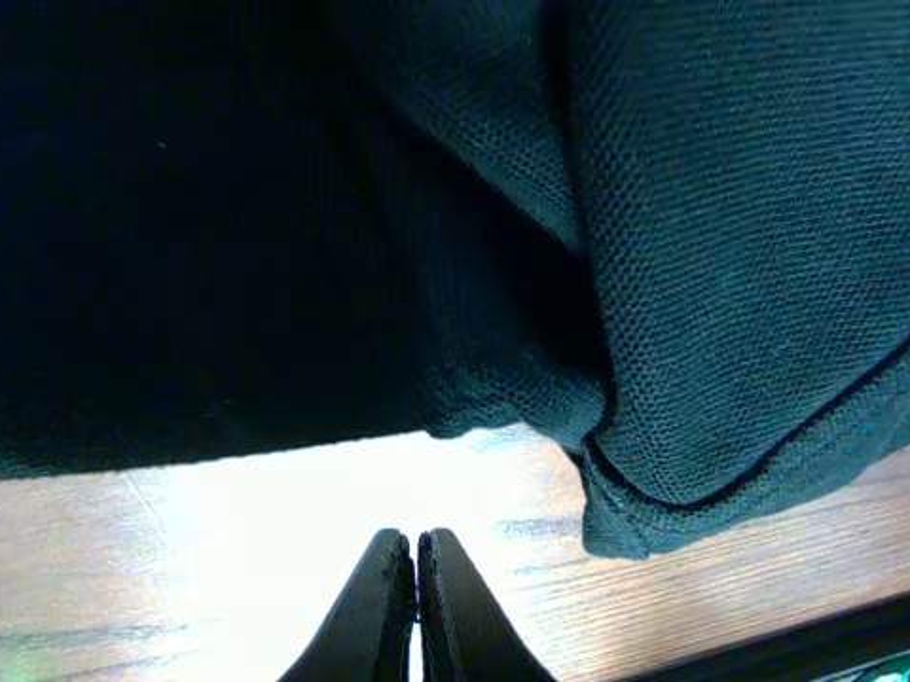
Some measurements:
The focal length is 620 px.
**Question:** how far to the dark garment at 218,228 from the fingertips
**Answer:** 5.7 cm

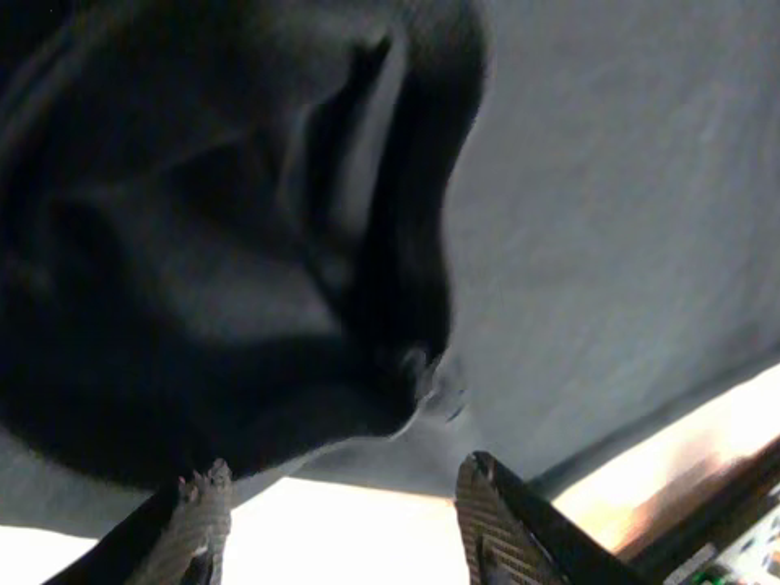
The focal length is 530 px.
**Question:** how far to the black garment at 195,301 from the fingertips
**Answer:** 6.4 cm

